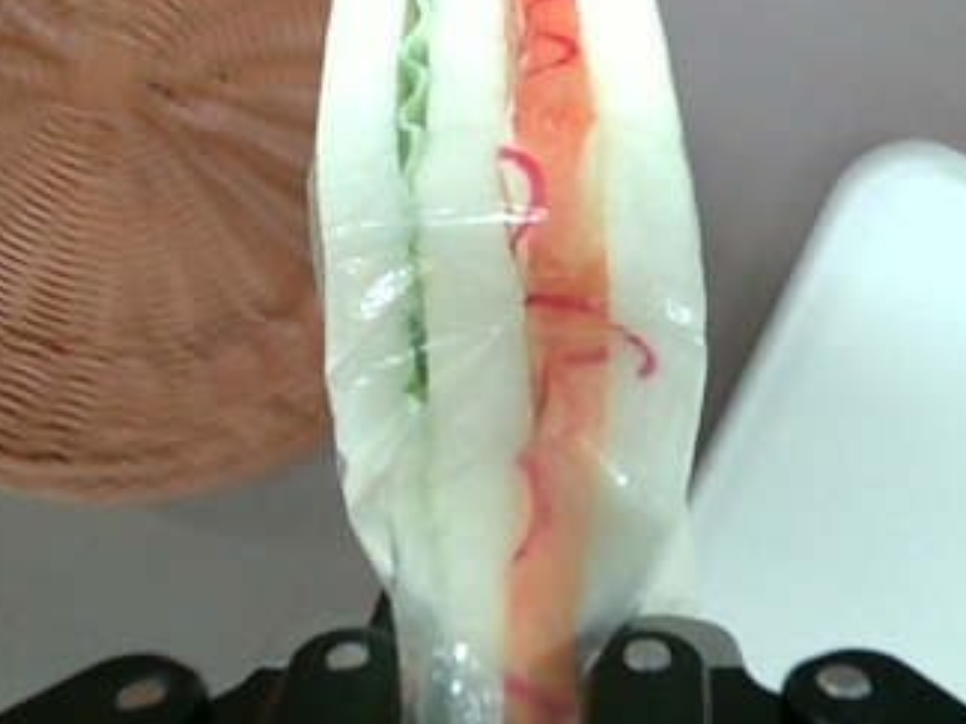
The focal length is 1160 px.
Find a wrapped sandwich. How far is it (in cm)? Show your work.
Pixel: (505, 359)
Edge pixels: (329, 393), (704, 367)
Apparent size = √((704 - 329)² + (393 - 367)²) = 376 px
Real size ≈ 4.6 cm
Distance from the camera = focal length · real size / apparent size = 1160 · 4.6 / 376 = 14.2 cm
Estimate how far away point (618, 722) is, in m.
0.10
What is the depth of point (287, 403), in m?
0.41
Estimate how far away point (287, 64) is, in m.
0.42
